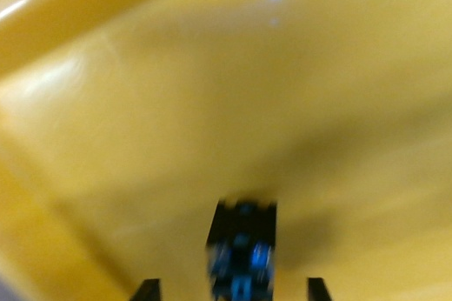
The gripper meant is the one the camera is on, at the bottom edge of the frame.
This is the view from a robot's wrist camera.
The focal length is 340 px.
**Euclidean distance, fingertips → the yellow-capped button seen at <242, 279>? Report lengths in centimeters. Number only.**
1.9

